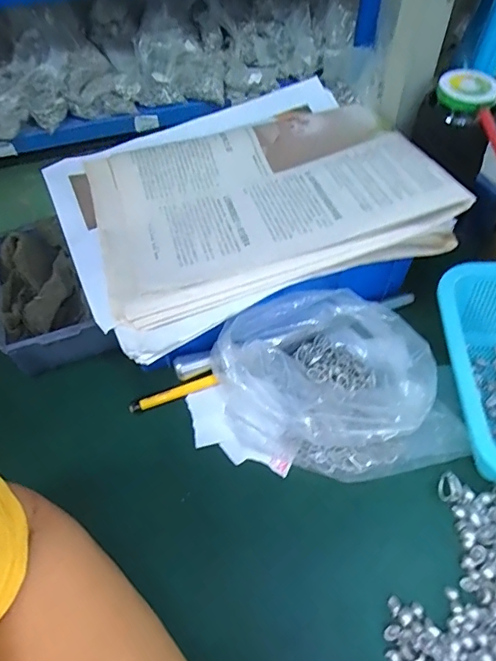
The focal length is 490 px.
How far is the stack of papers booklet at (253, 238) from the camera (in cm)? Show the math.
Endpoints: (92, 312), (452, 175)
True size ≈ 33.4 cm
Size in the image = √((452 - 92)² + (312 - 175)²) = 385 px
Depth = focal length · true size / size in the image = 490 · 33.4 / 385 = 42.5 cm
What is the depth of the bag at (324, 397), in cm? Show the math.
Endpoints: (230, 424), (464, 424)
True size ≈ 18.7 cm
Size in the image = 464 - 230 = 234 px
Depth = focal length · true size / size in the image = 490 · 18.7 / 234 = 39.2 cm
